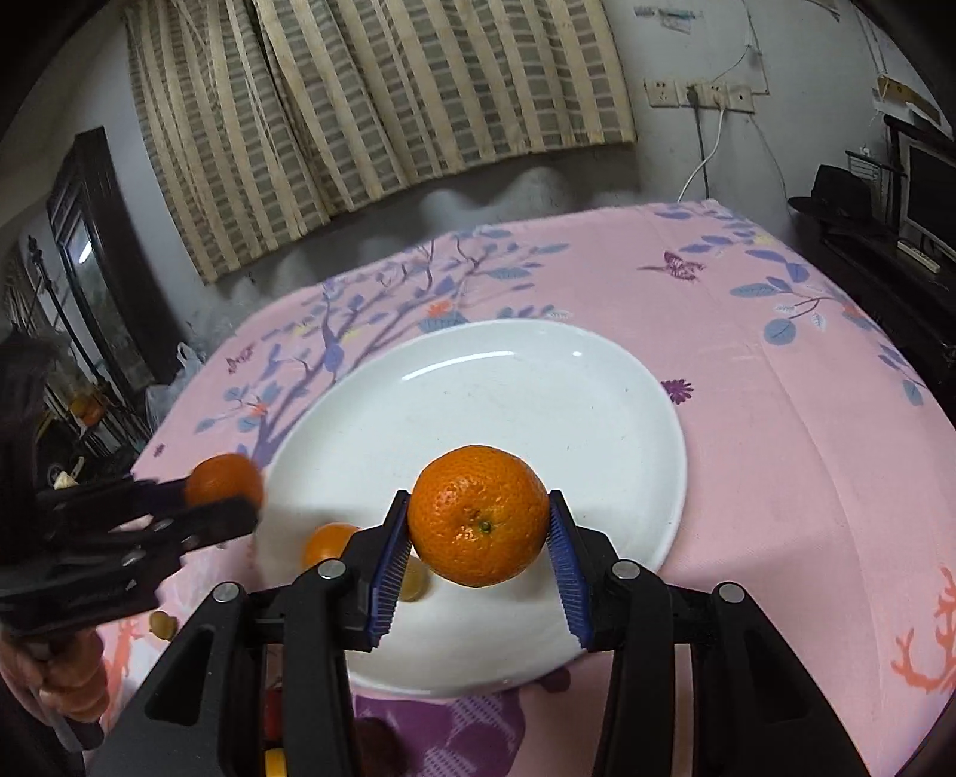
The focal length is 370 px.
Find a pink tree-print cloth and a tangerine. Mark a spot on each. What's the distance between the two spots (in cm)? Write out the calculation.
Pink tree-print cloth: at (775, 453), depth ≈ 15.5 cm
Tangerine: at (478, 513), depth ≈ 9.8 cm
Gap across the image ≈ 16.5 cm
Depth gap = 15.5 − 9.8 = 5.7 cm
Total distance = √(gap across the image² + depth gap²) = √(16.5² + 5.7²) = 17.5 cm
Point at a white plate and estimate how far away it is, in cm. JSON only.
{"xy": [537, 394], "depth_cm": 24.4}
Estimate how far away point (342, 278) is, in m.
0.59
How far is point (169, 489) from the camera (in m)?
0.14
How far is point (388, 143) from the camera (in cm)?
69.9
